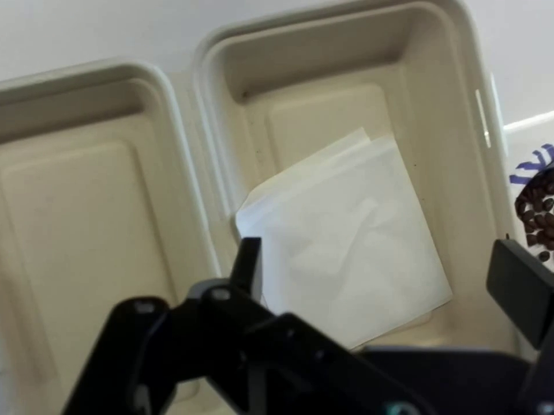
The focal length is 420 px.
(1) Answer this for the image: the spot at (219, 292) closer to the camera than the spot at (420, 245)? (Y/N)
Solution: Y
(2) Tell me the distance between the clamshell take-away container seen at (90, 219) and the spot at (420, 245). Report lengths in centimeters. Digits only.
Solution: 20.5
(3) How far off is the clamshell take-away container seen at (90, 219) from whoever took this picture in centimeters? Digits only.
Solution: 25.2
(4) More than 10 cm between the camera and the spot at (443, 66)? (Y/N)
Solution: Y
